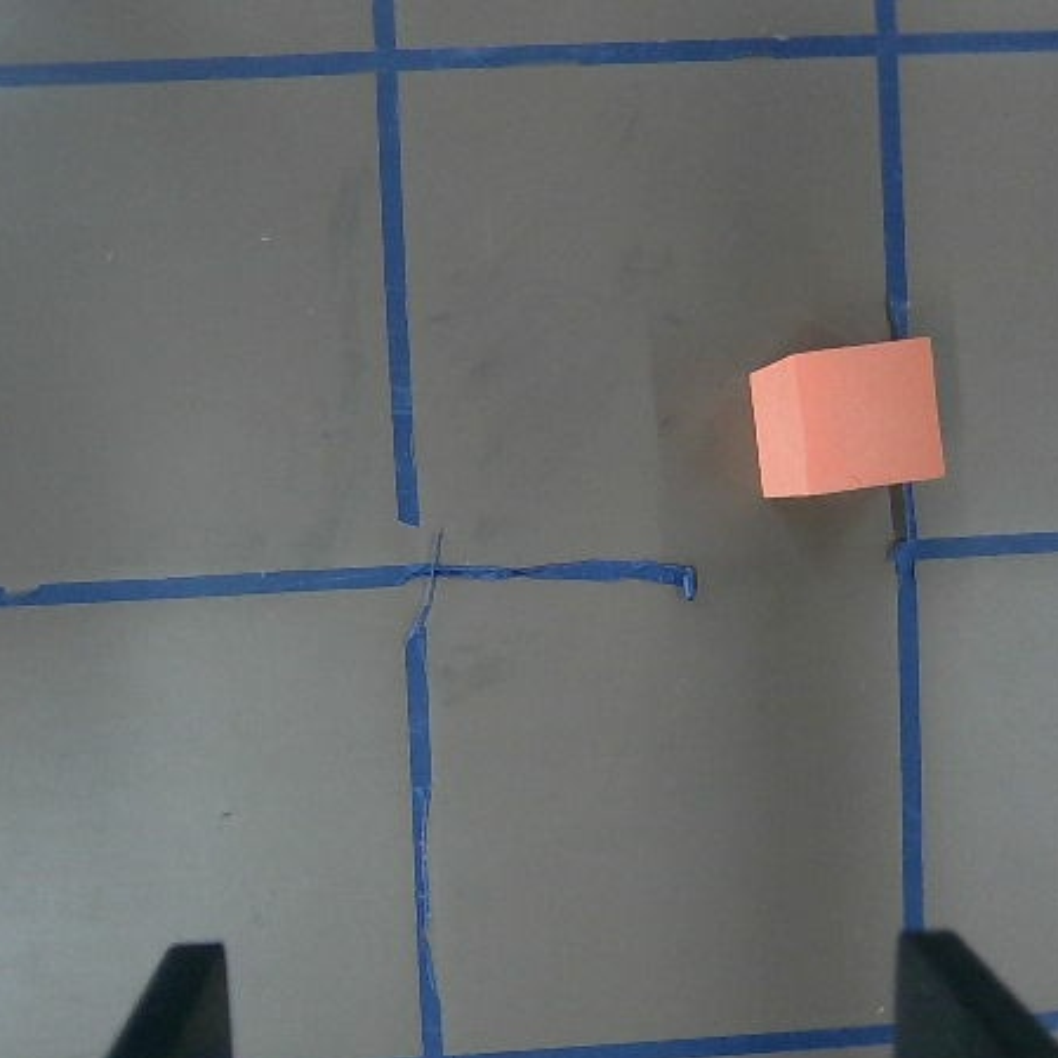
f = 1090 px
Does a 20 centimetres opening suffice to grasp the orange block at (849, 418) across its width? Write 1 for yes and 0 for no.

1

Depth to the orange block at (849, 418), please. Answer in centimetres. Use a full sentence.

In this image, the depth of the orange block at (849, 418) is roughly 45.9 centimetres.

